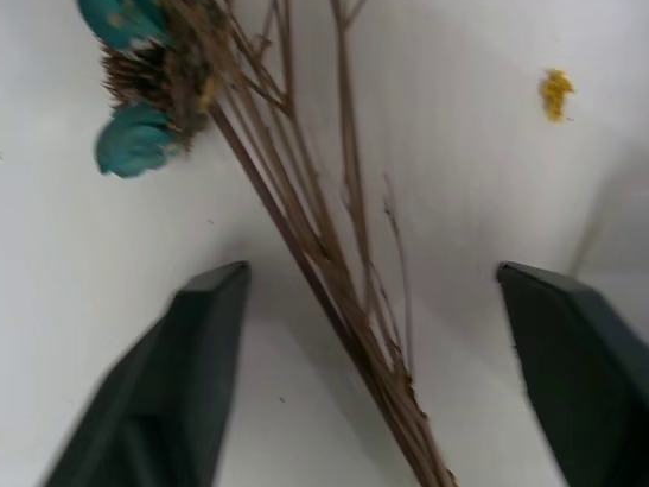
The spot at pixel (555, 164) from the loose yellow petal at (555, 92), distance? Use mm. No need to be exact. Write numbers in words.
Twenty millimetres
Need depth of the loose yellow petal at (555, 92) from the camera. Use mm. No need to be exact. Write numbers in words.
One hundred thirty millimetres
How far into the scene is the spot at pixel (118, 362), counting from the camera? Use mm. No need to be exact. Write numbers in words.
Seventy-three millimetres
